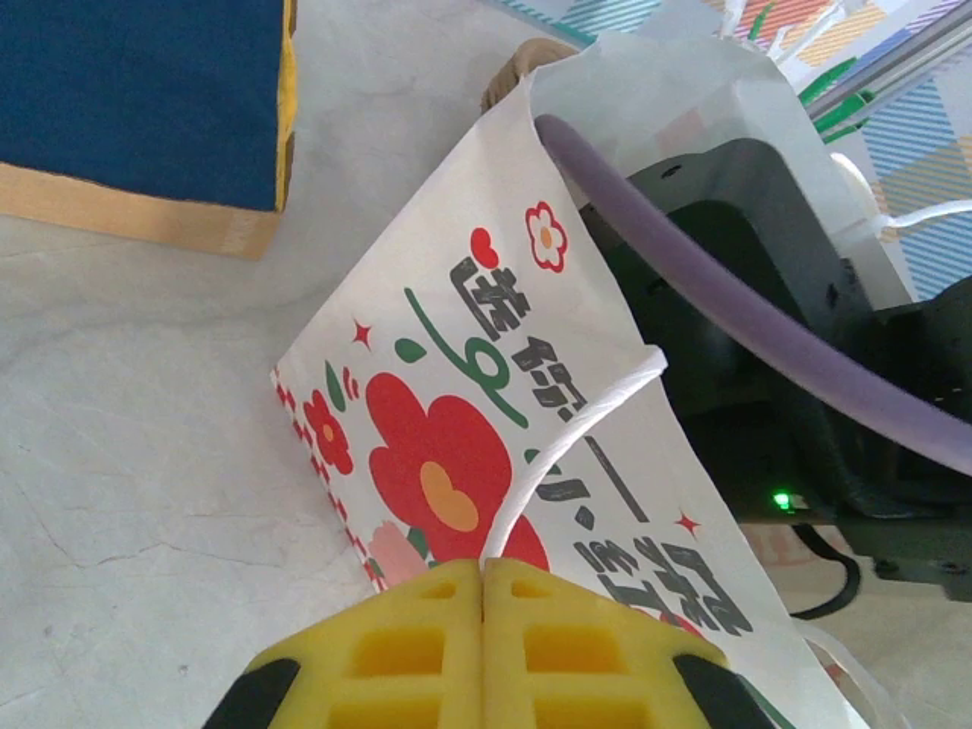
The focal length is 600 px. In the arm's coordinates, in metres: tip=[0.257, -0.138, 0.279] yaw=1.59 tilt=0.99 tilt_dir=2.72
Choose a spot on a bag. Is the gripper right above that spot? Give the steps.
Bag: at (441, 380)
Going straight down, the gripper lands at: (192, 611)
Offset right in the picture ≈ 0.036 m
Offset up in the picture ≈ 0.069 m
Picture right, in the arm's axes = (cos(yaw), sin(yaw)) = (cos(1.59), sin(1.59)) = (-0.019, 1.000)
Picture up, in the arm's axes = (-sin(yaw), cos(yaw)) = (-1.000, -0.019)
Move = offset right · picture right + offset up · picture up = 0.036 · (-0.019, 1.000) + 0.069 · (-1.000, -0.019) = (-0.070, 0.035) m
Goal = tip + move = (0.257, -0.138) + (-0.070, 0.035) = (0.187, -0.103) m
Distance to move = √((-0.070)² + 0.035²) = 0.078 m
Lined up (within 0.02 m)? 0.078 ≥ 0.02, so no
